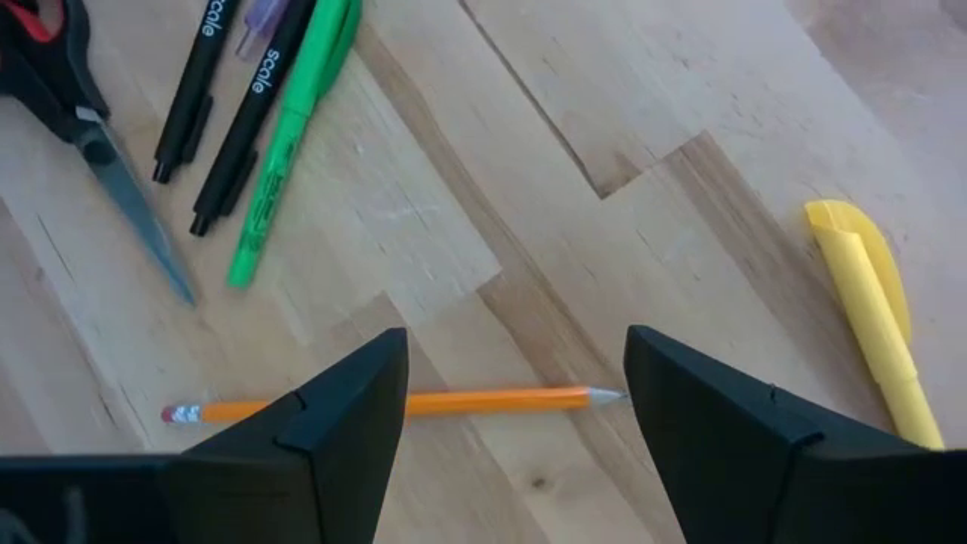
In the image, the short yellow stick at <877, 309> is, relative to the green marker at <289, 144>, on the right.
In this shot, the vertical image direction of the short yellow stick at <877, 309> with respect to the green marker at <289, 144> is down.
